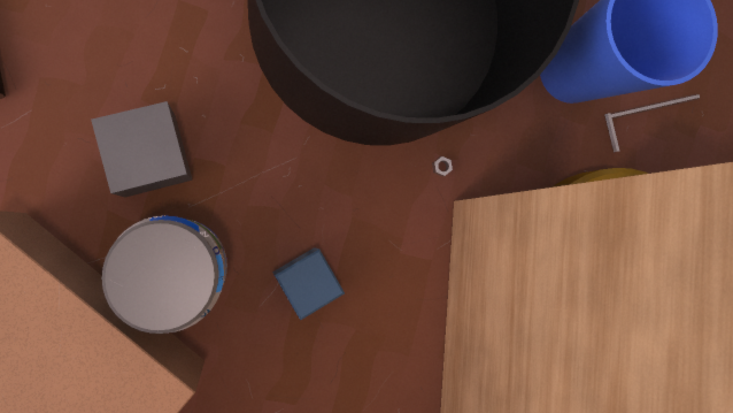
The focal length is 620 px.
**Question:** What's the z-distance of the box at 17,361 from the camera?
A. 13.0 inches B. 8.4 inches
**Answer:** A. 13.0 inches

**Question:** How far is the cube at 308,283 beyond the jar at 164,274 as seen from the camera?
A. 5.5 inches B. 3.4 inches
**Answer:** B. 3.4 inches

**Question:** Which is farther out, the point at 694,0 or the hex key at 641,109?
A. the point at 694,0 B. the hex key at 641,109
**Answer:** B. the hex key at 641,109

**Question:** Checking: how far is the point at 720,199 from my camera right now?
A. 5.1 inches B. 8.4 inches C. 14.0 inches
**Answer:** B. 8.4 inches

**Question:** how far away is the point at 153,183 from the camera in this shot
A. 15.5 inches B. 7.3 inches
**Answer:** A. 15.5 inches

